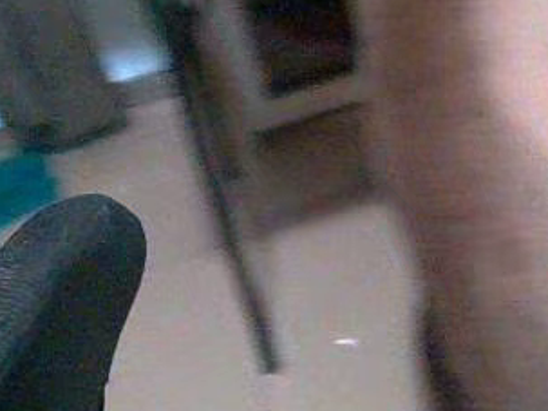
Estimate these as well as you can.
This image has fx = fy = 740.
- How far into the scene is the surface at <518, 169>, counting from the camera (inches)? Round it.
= 19
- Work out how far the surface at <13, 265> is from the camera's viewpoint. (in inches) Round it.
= 3
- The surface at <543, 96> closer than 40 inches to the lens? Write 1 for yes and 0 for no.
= 1
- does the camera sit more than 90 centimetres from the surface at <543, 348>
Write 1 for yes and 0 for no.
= 0
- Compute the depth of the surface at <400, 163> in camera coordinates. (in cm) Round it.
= 50
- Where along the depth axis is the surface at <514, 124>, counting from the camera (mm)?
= 496
